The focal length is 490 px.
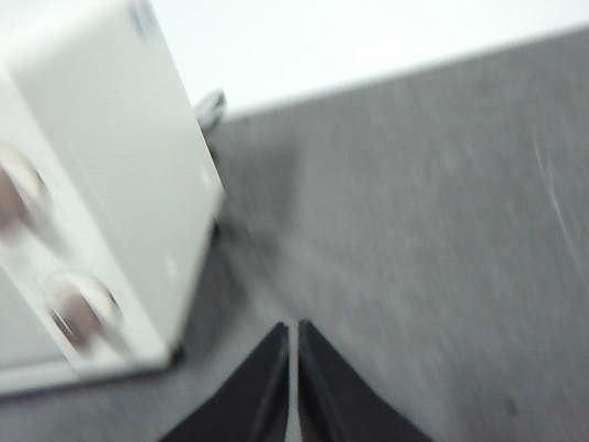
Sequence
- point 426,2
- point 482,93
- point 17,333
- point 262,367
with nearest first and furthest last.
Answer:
1. point 262,367
2. point 17,333
3. point 482,93
4. point 426,2

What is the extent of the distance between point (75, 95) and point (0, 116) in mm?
41

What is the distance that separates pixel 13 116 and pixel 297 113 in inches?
18.65

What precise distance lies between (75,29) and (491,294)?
28.6 cm

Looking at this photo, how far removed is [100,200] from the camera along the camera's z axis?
25.4 centimetres

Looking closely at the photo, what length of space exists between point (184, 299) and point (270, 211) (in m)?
0.158

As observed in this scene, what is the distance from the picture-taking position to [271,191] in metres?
0.498

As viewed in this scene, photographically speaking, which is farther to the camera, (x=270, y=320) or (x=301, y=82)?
(x=301, y=82)

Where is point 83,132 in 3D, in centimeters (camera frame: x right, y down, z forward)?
(-10.7, -4.5, 25.2)

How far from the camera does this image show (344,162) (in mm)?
508

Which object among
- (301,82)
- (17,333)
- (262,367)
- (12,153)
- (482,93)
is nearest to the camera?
(262,367)

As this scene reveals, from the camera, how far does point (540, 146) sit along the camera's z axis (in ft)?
1.433

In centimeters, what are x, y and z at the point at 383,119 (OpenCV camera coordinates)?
(10.3, -11.9, 57.6)

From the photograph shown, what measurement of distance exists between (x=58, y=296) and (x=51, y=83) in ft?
0.367

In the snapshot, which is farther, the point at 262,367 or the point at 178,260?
the point at 178,260

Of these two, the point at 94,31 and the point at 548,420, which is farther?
the point at 94,31

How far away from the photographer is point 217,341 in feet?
1.108

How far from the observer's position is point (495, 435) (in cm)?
23.6

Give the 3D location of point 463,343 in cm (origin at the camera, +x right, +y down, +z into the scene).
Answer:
(9.6, 7.0, 28.4)

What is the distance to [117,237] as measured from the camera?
0.265 metres

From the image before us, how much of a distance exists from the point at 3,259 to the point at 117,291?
2.36 inches

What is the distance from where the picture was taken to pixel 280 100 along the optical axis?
0.709m

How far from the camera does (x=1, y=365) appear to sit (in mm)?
314
